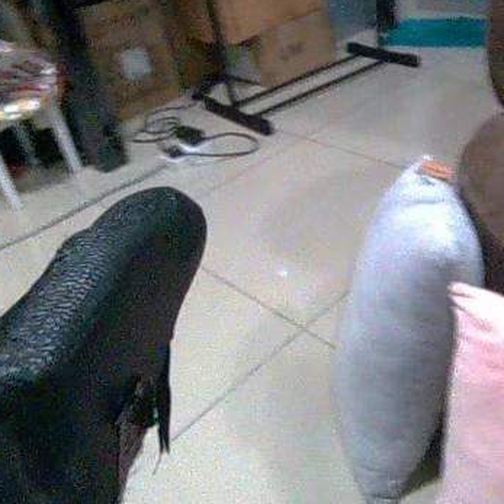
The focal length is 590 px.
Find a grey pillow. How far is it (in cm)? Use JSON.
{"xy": [421, 247], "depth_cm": 65.0}
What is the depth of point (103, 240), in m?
0.077
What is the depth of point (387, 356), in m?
0.711
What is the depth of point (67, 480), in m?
0.064
